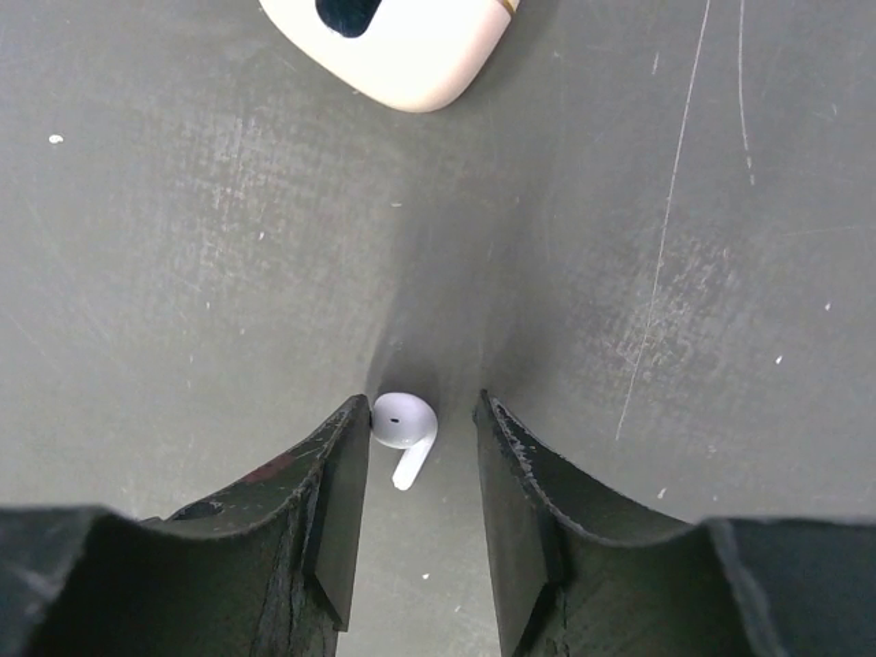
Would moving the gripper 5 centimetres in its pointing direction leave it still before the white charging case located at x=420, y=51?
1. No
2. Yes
1
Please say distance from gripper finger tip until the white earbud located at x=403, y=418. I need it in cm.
0.7 centimetres
